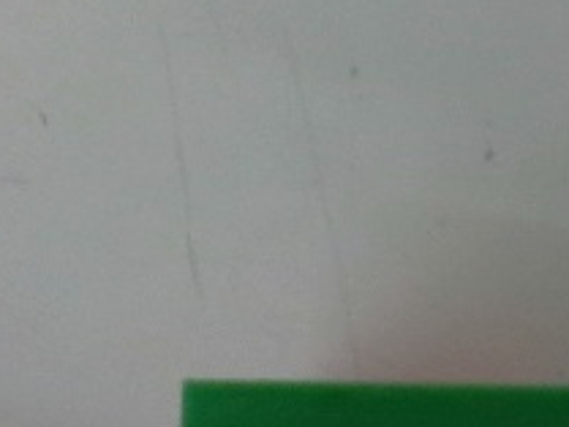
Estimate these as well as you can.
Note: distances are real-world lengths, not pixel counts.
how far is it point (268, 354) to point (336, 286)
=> approx 17 mm
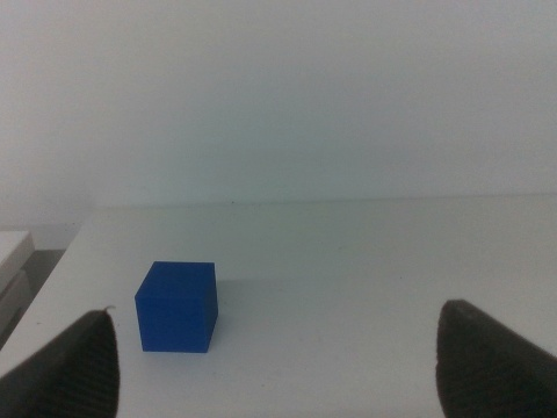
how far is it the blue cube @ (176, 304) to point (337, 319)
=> approx 137 mm
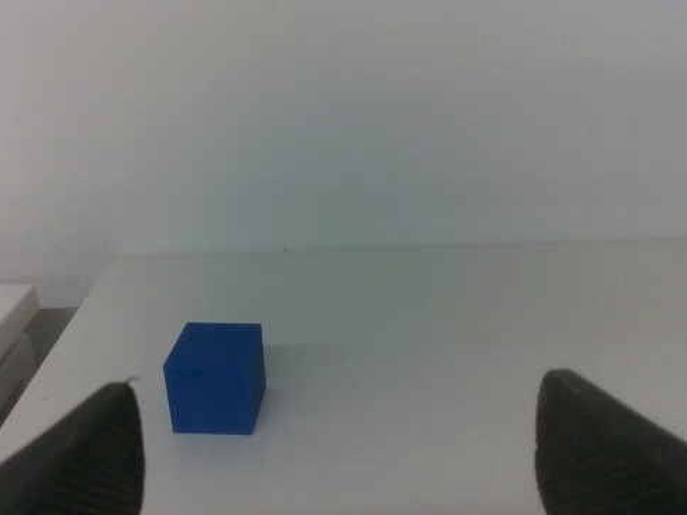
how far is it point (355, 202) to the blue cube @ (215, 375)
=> approx 286 mm
